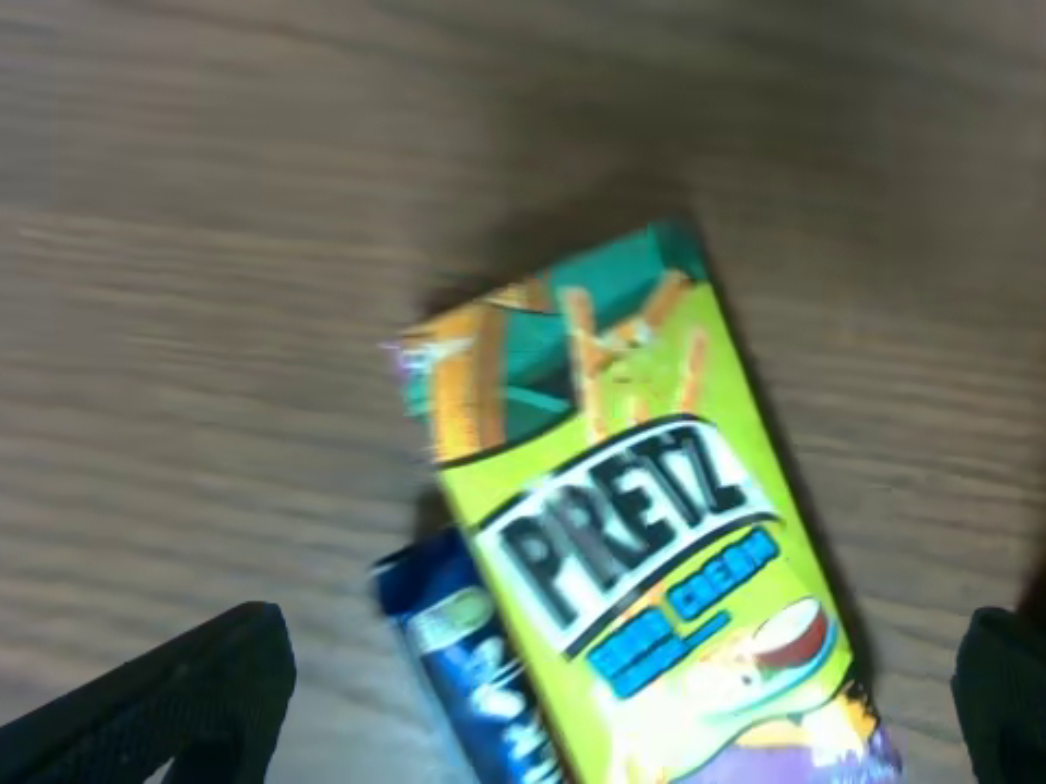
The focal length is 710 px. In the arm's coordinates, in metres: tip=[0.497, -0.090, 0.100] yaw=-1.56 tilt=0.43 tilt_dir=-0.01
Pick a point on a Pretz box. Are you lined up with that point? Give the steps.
Pretz box: pixel (635, 547)
Going straight down, the gripper lands at: (610, 526)
Error right in the picture ≈ 0.006 m
Error up in the picture ≈ -0.005 m
Picture right, in the arm's axes = (cos(yaw), sin(yaw)) = (cos(-1.56), sin(-1.56)) = (0.011, -1.000)
Picture up, in the arm's axes = (-sin(yaw), cos(yaw)) = (1.000, 0.011)
Move = error right × picture right + error up × picture up = 0.006 × (0.011, -1.000) + (-0.005) × (1.000, 0.011) = (-0.005, -0.006) m
New position = tip + move = (0.497, -0.090) + (-0.005, -0.006) = (0.492, -0.096) m
Length of the move = √((-0.005)² + (-0.006)²) = 0.008 m
Lined up (within 0.02 m)? 0.008 < 0.02, so yes
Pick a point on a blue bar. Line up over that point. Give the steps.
Blue bar: pixel (463, 680)
Going straight down, the gripper lands at: (610, 526)
Error right in the picture ≈ -0.036 m
Error up in the picture ≈ -0.042 m
Picture right, in the arm's axes = (cos(yaw), sin(yaw)) = (cos(-1.56), sin(-1.56)) = (0.011, -1.000)
Picture up, in the arm's axes = (-sin(yaw), cos(yaw)) = (1.000, 0.011)
Move = error right × picture right + error up × picture up = -0.036 × (0.011, -1.000) + (-0.042) × (1.000, 0.011) = (-0.042, 0.036) m
New position = tip + move = (0.497, -0.090) + (-0.042, 0.036) = (0.455, -0.054) m
Length of the move = √((-0.042)² + 0.036²) = 0.055 m
Lined up before moving (within 0.02 m)? 0.055 ≥ 0.02, so no
